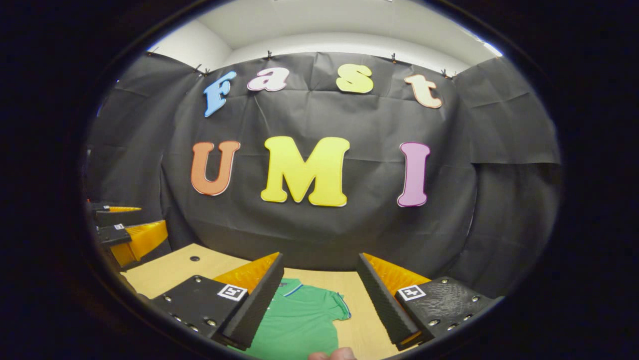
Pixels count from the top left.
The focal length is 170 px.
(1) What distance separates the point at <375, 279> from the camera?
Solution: 8.7 centimetres
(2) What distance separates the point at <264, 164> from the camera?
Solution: 62.4 centimetres
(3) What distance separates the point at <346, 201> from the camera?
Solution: 58.8 centimetres
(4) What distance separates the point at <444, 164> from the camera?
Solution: 54.0 centimetres
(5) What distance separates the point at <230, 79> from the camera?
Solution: 66.1 centimetres
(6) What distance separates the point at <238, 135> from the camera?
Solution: 62.8 centimetres
